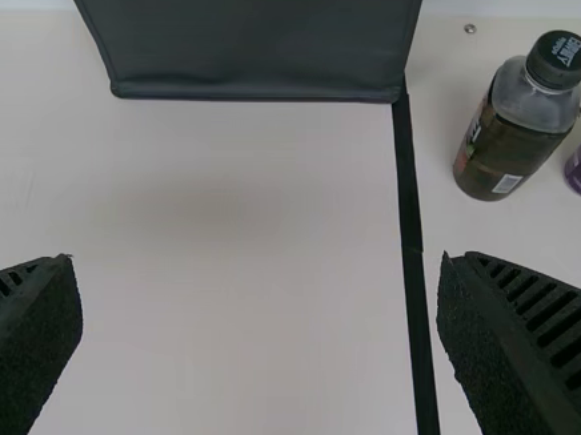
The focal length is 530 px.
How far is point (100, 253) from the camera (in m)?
0.470
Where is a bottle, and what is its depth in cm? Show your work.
Location: (528, 112)
Endpoints: (485, 96), (565, 136)
Span in the image = √((565 − 485)² + (136 − 96)²) = 89 px
Actual span ≈ 6.6 cm
Distance = focal length × actual span ÷ span in the image = 530 × 6.6 ÷ 89 = 39.3 cm
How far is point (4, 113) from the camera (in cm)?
53.3
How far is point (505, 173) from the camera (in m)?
0.440
